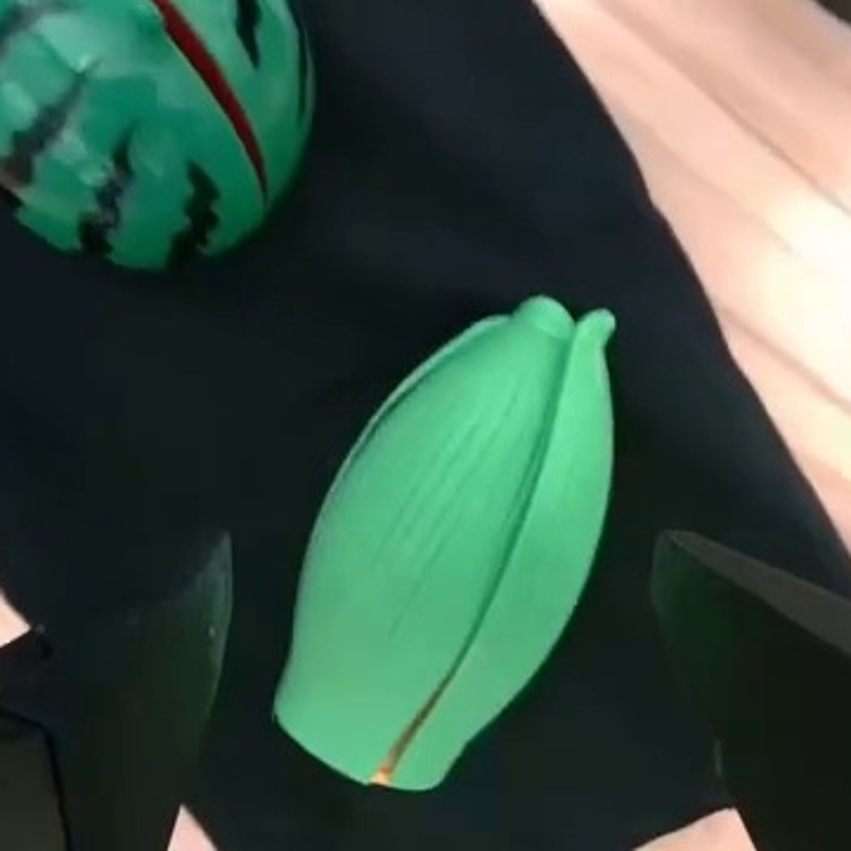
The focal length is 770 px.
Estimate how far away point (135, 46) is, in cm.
12.5
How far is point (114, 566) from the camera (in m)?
0.159
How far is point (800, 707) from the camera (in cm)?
7.7
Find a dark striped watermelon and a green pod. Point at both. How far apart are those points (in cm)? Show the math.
Dark striped watermelon: pixel (133, 102), depth ≈ 12.6 cm
Green pod: pixel (459, 528), depth ≈ 12.9 cm
Gap across the image ≈ 8.9 cm
Depth gap = 12.9 − 12.6 = 0.3 cm
Distance = √(gap across the image² + depth gap²) = √(8.9² + 0.3²) = 8.9 cm
